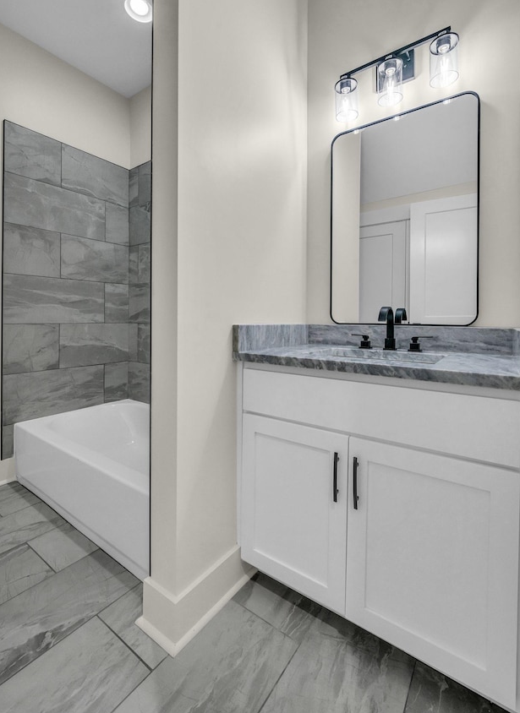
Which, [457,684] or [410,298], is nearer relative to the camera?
[457,684]

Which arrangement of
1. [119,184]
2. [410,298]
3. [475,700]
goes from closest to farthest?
[475,700]
[410,298]
[119,184]

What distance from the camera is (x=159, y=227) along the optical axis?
113 centimetres

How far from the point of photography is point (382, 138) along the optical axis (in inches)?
62.0

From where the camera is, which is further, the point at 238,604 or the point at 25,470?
the point at 25,470

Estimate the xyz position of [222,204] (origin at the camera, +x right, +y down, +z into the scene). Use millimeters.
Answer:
(-127, -519, 1241)

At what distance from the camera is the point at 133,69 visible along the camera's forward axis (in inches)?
97.0

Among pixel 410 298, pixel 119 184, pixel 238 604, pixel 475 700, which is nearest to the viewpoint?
pixel 475 700

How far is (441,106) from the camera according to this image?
4.68 ft

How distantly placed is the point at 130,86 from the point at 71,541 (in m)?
2.96

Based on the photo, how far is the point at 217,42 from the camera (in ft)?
3.96

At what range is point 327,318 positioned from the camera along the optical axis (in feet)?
5.80

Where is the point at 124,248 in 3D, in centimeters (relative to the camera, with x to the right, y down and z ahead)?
(-104, -83, 278)

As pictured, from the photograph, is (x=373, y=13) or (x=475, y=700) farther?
(x=373, y=13)

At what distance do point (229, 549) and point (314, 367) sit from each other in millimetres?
773

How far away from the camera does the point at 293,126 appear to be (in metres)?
1.67

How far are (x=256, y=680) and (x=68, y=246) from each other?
2505 mm

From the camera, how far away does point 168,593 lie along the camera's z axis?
1143 millimetres

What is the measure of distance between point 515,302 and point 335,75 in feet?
4.31

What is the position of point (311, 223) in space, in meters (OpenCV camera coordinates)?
(0.26, -0.66, 1.80)

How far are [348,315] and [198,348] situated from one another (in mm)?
827

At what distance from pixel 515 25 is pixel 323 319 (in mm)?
1256

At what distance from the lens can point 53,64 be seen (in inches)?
91.9
